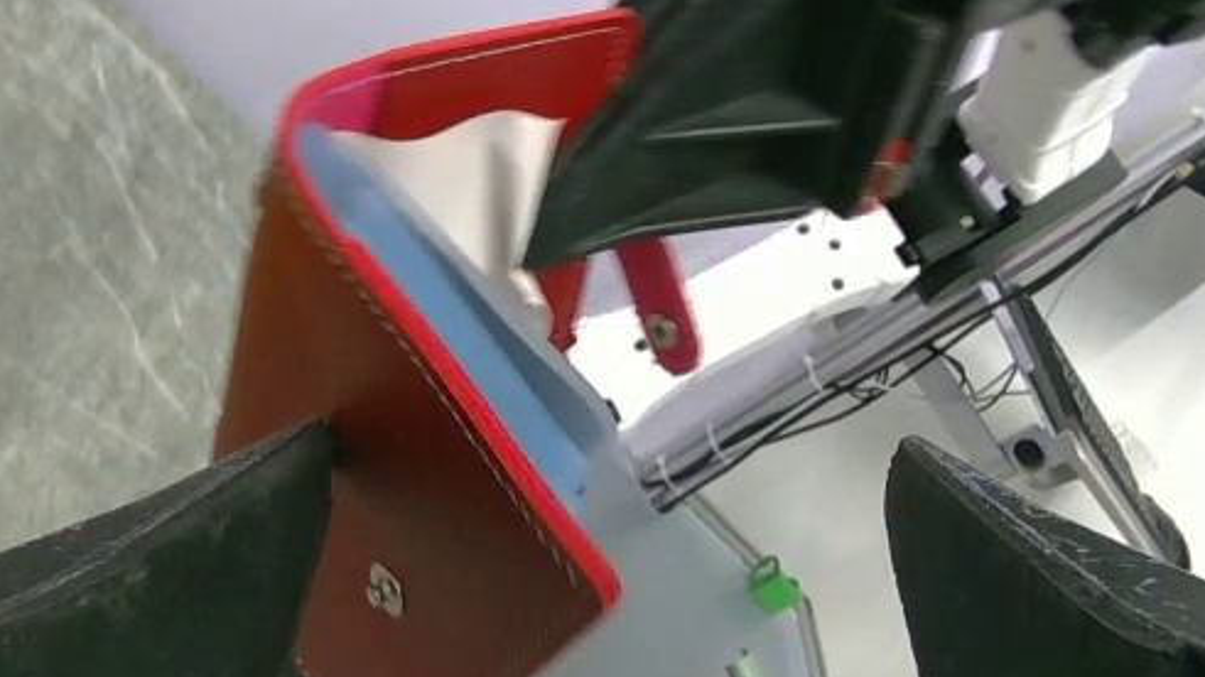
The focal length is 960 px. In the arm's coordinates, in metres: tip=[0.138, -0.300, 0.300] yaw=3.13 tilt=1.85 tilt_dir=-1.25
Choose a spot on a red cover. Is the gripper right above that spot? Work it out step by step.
Red cover: pixel (457, 567)
Where the gripper would land: below the image
Gap right in the image ≈ -0.011 m
Gap up in the image ≈ -0.025 m (as if seen from straight overhead; perspective puts the point's pixel above the landing spot)
Image right, in the arm's axes = (cos(yaw), sin(yaw)) = (cos(3.13), sin(3.13)) = (-1.000, 0.012)
Image up, in the arm's axes = (-sin(yaw), cos(yaw)) = (-0.012, -1.000)
Move = gap right × image right + gap up × image up = -0.011 × (-1.000, 0.012) + (-0.025) × (-0.012, -1.000) = (0.011, 0.025) m
New position = tip + move = (0.138, -0.300) + (0.011, 0.025) = (0.149, -0.275) m
Length of the move = √(0.011² + 0.025²) = 0.027 m
Lined up (within 0.02 m)? 0.027 ≥ 0.02, so no
